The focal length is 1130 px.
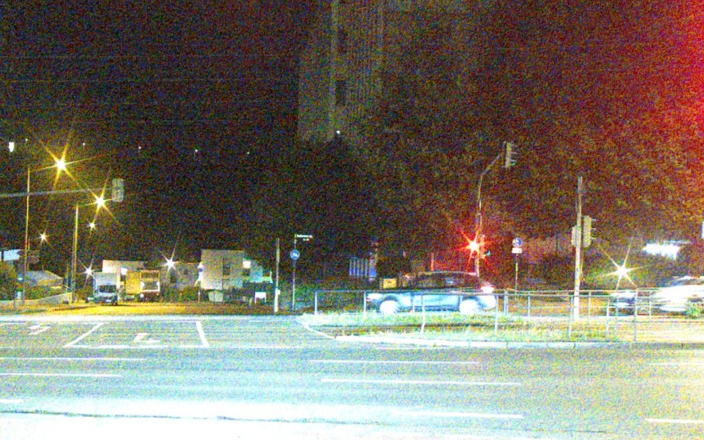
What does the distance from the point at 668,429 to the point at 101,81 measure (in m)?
21.9

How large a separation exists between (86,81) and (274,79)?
5253 mm

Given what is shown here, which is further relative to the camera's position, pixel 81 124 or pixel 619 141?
pixel 619 141

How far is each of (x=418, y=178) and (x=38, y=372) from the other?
3632 cm

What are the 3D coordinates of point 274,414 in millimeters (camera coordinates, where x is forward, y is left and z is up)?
(12755, 876, -2117)

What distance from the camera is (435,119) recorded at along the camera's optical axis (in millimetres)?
54115

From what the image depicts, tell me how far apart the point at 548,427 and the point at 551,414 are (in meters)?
1.00

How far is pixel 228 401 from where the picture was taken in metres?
13.9

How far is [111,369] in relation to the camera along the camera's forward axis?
17.9m

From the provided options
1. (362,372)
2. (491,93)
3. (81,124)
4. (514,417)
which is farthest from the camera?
(491,93)

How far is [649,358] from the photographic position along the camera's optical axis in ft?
68.9

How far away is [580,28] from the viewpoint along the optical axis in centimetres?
5520

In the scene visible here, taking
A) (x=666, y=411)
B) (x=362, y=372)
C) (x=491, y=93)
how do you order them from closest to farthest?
(x=666, y=411) < (x=362, y=372) < (x=491, y=93)

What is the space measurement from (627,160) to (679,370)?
35.1 m

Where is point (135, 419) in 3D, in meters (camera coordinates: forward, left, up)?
(12.02, 2.35, -2.06)

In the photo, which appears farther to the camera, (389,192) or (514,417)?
(389,192)

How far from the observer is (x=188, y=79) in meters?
31.1

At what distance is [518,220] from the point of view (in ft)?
208

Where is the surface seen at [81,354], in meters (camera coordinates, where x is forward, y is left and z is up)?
(21.21, 5.18, -2.46)

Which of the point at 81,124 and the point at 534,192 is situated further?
the point at 534,192

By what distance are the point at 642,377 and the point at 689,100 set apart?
35.9 metres

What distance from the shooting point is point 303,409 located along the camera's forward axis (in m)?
13.3

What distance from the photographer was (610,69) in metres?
54.2
